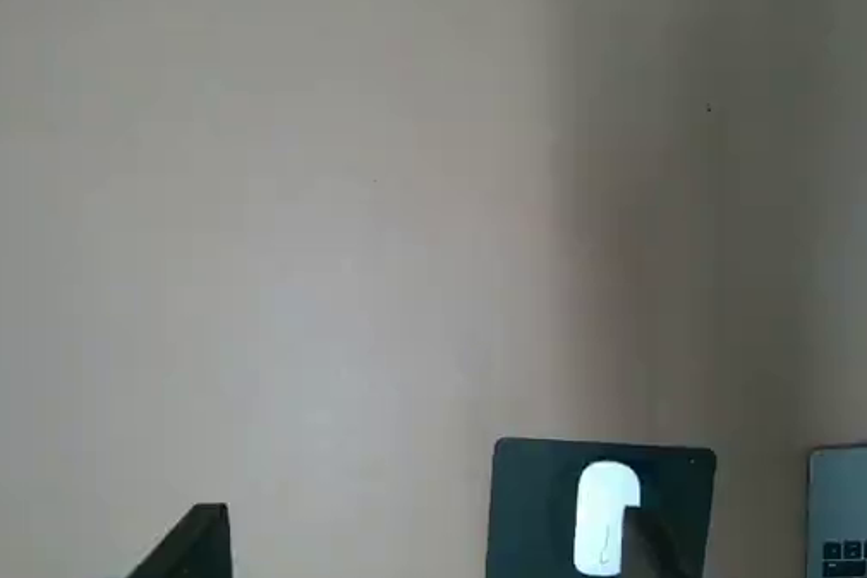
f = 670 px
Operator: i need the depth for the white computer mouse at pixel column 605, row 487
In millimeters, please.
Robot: 626
